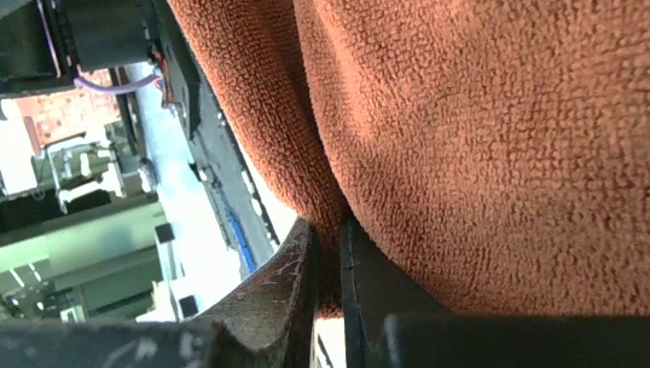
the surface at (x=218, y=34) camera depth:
12.7 cm
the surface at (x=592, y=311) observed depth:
7.6 cm
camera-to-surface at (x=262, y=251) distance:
31.7 cm
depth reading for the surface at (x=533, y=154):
7.5 cm
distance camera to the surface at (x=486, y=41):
7.6 cm
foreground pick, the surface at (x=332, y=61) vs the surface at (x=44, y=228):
the surface at (x=332, y=61)
